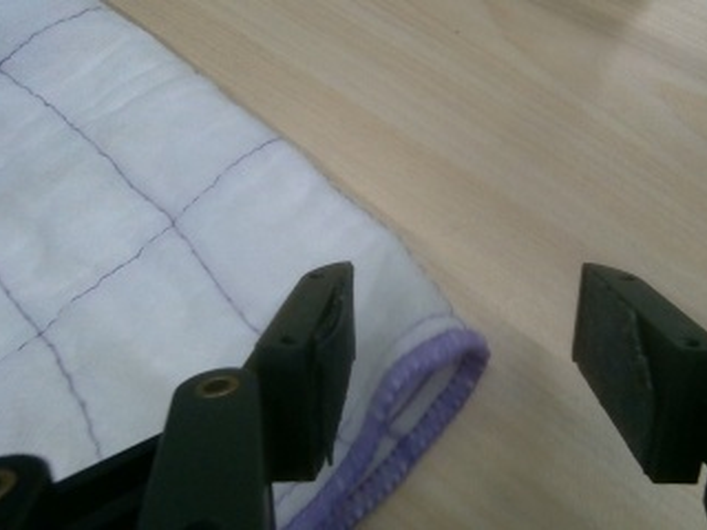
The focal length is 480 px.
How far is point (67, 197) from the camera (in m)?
0.16
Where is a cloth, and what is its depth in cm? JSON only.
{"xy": [146, 215], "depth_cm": 15.5}
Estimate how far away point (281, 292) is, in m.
0.14
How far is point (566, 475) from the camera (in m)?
0.12
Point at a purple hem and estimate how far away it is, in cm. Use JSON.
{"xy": [352, 493], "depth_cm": 11.7}
